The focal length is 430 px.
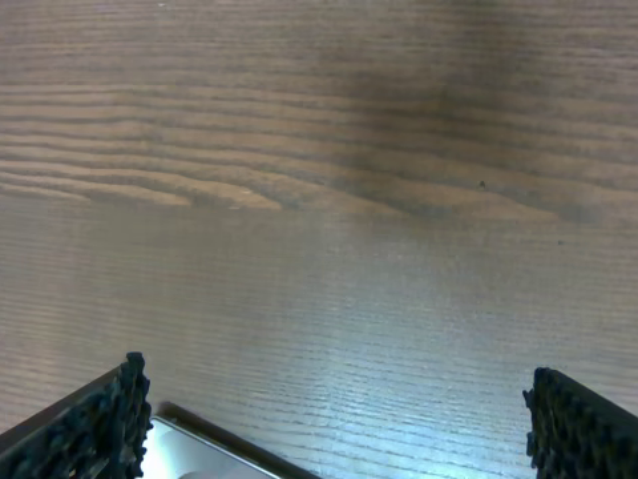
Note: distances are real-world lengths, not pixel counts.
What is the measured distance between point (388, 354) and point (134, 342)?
161mm

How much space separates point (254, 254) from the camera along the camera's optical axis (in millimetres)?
267

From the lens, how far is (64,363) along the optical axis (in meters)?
0.293

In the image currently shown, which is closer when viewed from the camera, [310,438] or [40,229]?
[310,438]

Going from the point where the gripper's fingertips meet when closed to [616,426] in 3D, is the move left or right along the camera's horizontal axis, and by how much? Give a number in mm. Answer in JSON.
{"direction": "right", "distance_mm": 41}

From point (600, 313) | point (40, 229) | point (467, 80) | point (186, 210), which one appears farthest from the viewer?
point (40, 229)

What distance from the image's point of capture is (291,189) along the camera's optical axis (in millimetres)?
264

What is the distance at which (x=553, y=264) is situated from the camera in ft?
0.743

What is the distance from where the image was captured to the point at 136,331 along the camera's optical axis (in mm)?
282

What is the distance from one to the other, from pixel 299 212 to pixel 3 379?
0.233 metres

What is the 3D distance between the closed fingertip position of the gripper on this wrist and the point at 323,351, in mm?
161

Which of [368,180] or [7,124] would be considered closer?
[368,180]

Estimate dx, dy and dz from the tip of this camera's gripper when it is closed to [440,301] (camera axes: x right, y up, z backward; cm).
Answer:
(6.3, -0.1, -14.4)

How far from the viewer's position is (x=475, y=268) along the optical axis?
236mm

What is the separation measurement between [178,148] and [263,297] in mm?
111

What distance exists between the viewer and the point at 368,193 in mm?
253

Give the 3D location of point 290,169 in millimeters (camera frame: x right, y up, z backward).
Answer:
(-17, 42, -265)

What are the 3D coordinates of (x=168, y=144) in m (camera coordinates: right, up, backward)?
(-0.097, 0.061, -0.286)

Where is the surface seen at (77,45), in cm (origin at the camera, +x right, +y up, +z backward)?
(-16.6, 13.3, -30.8)

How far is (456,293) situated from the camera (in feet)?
0.780

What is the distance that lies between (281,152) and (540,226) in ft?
0.514

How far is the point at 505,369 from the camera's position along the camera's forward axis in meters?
0.229

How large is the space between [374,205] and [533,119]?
0.334ft

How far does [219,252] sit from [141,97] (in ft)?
0.386

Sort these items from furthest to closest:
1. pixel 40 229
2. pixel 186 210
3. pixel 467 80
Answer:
1. pixel 40 229
2. pixel 186 210
3. pixel 467 80

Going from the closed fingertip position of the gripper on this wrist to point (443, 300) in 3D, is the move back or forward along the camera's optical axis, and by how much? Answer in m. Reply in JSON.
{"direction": "forward", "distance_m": 0.144}

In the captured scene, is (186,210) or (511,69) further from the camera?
(186,210)
